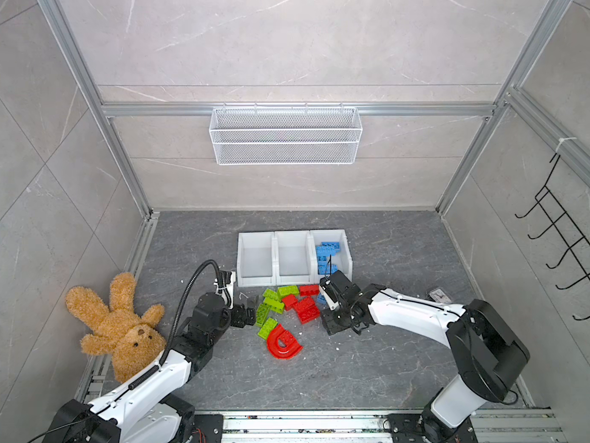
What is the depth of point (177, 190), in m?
1.198
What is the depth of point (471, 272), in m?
1.109
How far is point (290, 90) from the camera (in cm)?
90.4
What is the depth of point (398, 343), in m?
0.896
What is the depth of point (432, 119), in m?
0.983
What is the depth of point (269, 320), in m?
0.929
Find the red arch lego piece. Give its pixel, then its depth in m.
(282, 344), 0.888 m
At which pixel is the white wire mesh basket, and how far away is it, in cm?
(291, 128), 133.6 cm
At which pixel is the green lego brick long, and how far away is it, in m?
(277, 305), 0.943 m
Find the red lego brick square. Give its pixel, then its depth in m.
(289, 301), 0.952 m
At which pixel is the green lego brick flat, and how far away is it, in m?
(268, 293), 0.989 m
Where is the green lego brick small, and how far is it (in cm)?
(264, 332), 90.3 cm
